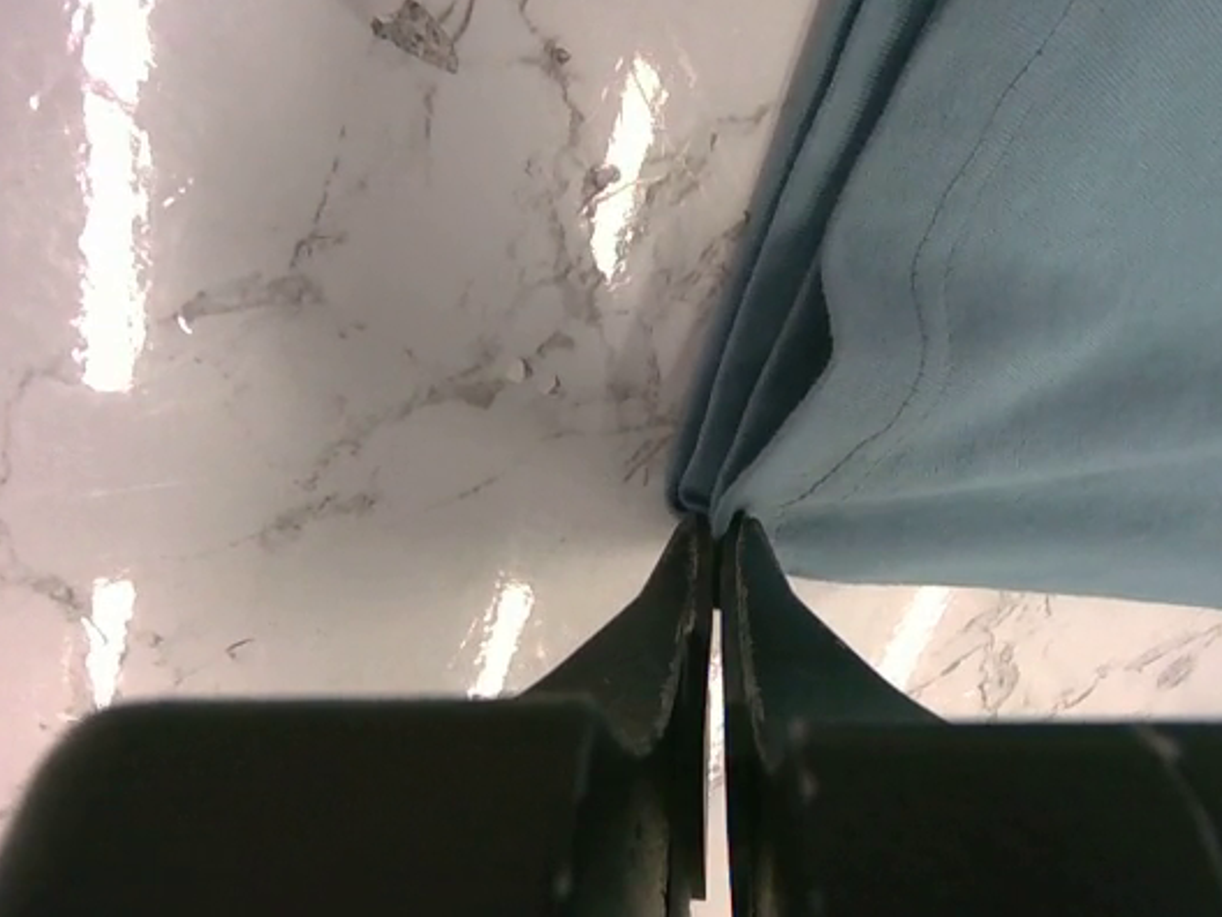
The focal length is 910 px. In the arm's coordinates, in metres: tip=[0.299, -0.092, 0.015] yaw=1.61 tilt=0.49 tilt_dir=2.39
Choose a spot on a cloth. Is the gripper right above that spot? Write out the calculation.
Cloth: at (1088, 318)
Spot straight below the gripper: (705, 519)
Gap right in the picture ≈ 0.071 m
Gap up in the picture ≈ 0.026 m
Picture right, in the arm's axes = (cos(yaw), sin(yaw)) = (cos(1.61), sin(1.61)) = (-0.039, 0.999)
Picture up, in the arm's axes = (-sin(yaw), cos(yaw)) = (-0.999, -0.039)
Move = gap right × picture right + gap up × picture up = 0.071 × (-0.039, 0.999) + 0.026 × (-0.999, -0.039) = (-0.029, 0.070) m
Goal = tip + move = (0.299, -0.092) + (-0.029, 0.070) = (0.270, -0.022) m
Length of the move = √((-0.029)² + 0.070²) = 0.076 m
Lined up (within 0.02 m)? 0.076 ≥ 0.02, so no
